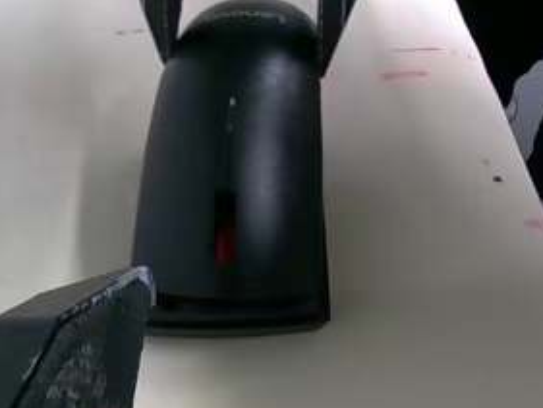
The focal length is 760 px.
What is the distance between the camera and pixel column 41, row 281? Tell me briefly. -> Estimated at 244 mm.
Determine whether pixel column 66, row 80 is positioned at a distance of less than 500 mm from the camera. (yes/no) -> Yes.
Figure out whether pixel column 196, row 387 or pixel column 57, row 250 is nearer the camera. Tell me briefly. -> Pixel column 196, row 387 is in front.
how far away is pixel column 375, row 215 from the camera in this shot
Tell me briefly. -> It's about 260 mm away.
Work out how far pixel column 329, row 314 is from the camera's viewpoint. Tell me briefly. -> Roughly 227 mm.
